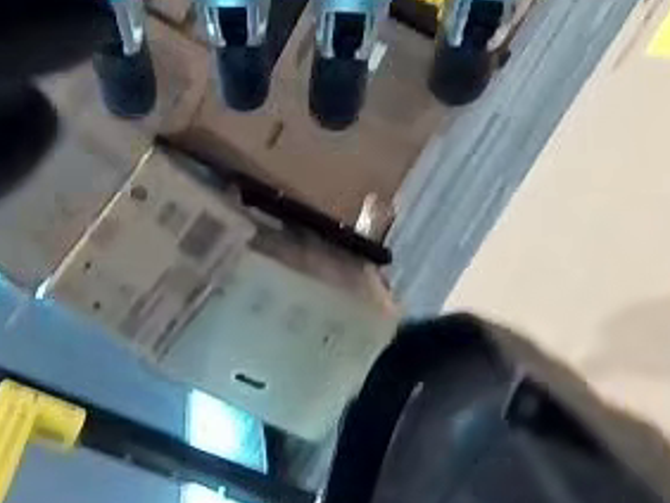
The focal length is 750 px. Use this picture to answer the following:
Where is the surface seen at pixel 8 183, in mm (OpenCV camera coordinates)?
(-30, -6, 66)

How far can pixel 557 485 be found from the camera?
20.1 cm

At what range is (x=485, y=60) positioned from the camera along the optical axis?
0.162 metres

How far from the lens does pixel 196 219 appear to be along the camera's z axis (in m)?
1.344

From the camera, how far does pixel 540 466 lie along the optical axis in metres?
0.209

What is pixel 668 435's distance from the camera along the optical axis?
0.692 ft

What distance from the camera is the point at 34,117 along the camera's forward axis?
67mm

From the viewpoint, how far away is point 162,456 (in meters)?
0.775

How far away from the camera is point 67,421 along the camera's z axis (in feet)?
2.400

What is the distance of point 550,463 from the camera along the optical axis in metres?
0.207
